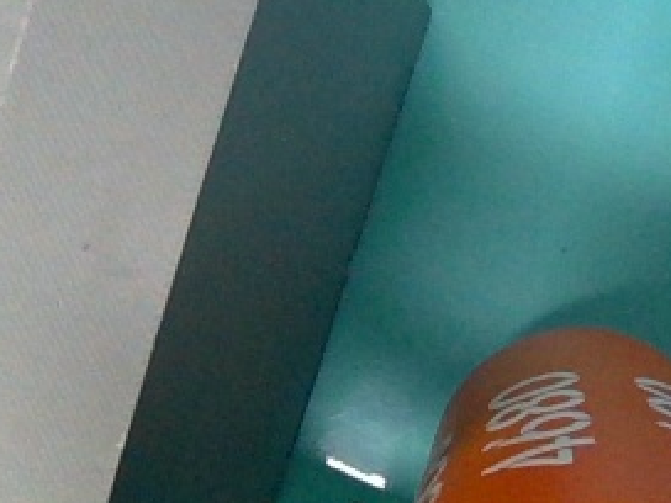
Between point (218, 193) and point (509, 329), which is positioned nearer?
point (218, 193)

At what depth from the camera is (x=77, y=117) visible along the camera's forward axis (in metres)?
0.092

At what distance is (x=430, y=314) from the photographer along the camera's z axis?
165 mm

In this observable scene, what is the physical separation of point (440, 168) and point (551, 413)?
7.1 cm

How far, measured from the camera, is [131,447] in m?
0.094

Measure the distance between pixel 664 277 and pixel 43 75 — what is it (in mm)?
104

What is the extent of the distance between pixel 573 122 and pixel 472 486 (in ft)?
0.287

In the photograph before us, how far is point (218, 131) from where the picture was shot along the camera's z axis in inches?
3.53

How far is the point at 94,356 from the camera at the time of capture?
0.302 feet

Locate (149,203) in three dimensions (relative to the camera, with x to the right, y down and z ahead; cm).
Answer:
(-1.6, -0.4, 9.1)

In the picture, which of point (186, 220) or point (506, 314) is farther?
point (506, 314)

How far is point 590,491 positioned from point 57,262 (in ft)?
0.167

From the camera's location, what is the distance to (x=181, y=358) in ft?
0.324

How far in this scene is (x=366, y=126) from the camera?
143 mm

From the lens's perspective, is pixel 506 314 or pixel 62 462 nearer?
pixel 62 462

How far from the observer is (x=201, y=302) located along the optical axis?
9.9 cm

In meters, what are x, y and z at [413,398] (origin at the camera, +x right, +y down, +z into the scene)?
(0.013, 0.025, 0.166)

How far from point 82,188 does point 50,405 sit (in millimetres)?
20

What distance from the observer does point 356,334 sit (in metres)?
0.168

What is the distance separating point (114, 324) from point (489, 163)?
0.282ft

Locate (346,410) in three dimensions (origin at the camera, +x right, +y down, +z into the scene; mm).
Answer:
(2, 27, 168)
